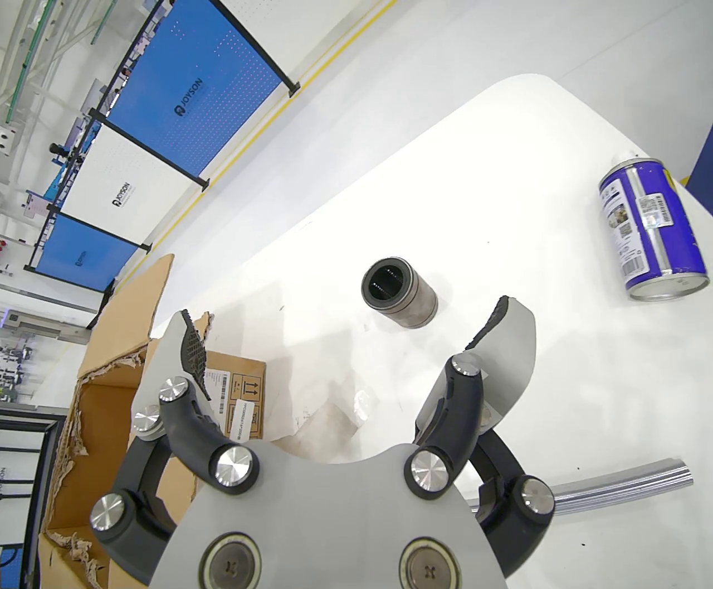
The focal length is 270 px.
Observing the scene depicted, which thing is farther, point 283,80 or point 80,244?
point 80,244

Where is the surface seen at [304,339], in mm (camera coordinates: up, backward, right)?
(-69, -374, -54)

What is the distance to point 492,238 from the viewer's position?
0.267 meters

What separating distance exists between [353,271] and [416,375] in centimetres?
15.7

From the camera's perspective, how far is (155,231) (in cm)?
309.2

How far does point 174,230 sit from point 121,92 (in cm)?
142.5

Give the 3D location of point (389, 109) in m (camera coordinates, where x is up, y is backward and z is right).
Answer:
(1.032, -1.481, 0.263)

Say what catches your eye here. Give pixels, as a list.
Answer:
- bearing [398, 291]

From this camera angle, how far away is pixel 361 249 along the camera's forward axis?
368 mm

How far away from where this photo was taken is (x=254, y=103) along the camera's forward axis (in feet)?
7.446

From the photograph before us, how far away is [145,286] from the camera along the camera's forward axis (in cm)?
33.9

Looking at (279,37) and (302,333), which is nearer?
(302,333)

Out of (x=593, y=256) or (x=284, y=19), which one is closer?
(x=593, y=256)

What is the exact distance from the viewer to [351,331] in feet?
1.094

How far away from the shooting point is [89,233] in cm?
290.7

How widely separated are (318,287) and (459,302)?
0.657 ft

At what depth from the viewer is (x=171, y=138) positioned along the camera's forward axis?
2365mm

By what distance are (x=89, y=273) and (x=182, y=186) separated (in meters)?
1.891
